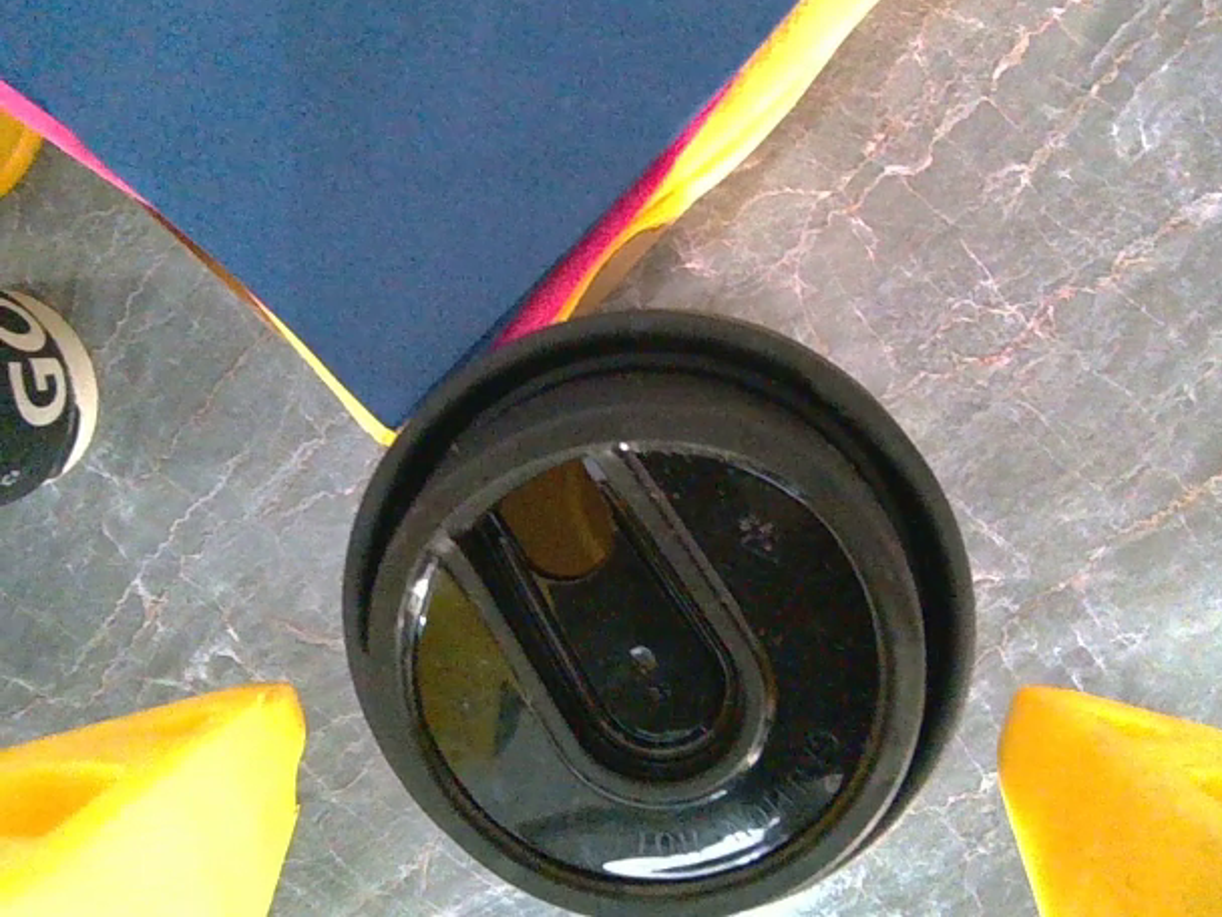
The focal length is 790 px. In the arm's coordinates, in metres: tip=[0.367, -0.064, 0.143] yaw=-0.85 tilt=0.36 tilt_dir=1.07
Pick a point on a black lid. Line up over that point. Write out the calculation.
Black lid: pixel (654, 606)
Where the gripper would land: (661, 697)
Offset right in the picture ≈ -0.001 m
Offset up in the picture ≈ 0.011 m
Picture right, in the arm's axes = (cos(yaw), sin(yaw)) = (cos(-0.85), sin(-0.85)) = (0.660, -0.751)
Picture up, in the arm's axes = (-sin(yaw), cos(yaw)) = (0.751, 0.660)
Move = offset right × picture right + offset up × picture up = -0.001 × (0.660, -0.751) + 0.011 × (0.751, 0.660) = (0.008, 0.008) m
Goal = tip + move = (0.367, -0.064) + (0.008, 0.008) = (0.375, -0.056) m
Length of the move = √(0.008² + 0.008²) = 0.011 m
Lined up to begin with (within 0.02 m)? 0.011 < 0.02, so yes
